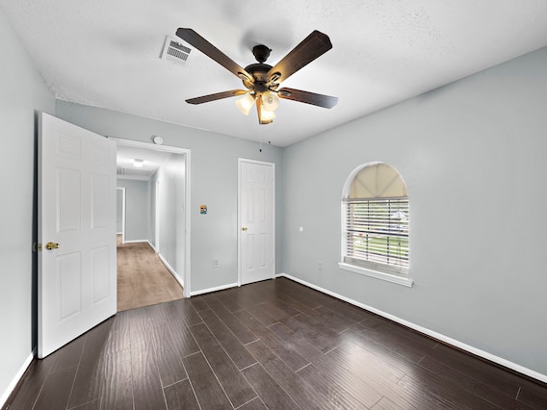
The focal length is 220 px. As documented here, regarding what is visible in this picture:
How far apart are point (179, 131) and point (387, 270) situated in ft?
11.5

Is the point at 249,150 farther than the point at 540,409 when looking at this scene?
Yes

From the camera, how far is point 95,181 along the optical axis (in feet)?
8.80

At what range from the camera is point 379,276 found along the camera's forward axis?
2.74m

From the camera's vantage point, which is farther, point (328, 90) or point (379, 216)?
point (379, 216)

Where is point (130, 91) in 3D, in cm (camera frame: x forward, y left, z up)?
(253, 154, 123)

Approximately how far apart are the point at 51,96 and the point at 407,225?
166 inches

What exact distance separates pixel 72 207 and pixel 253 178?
2484 mm

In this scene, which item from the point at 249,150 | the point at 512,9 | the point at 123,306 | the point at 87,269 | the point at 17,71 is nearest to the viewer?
the point at 512,9

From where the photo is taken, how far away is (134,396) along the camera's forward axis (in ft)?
5.47

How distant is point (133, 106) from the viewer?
9.45 feet

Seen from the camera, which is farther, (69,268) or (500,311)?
(69,268)

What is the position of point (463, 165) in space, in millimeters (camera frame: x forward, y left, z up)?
(2075, -1845, 386)

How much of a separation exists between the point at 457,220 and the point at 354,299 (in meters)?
1.64

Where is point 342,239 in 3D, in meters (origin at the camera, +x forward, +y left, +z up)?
(3.29, -1.04, -0.51)

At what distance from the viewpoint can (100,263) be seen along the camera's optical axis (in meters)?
2.74

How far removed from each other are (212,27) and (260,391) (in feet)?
8.63

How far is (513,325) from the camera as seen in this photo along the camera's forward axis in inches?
69.2

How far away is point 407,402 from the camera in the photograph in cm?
152

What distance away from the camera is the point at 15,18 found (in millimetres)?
1604

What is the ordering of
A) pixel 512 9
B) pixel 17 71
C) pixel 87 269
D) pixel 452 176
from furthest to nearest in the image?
pixel 87 269 > pixel 452 176 > pixel 17 71 > pixel 512 9

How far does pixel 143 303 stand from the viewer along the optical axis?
10.8 feet

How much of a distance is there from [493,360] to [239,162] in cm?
390
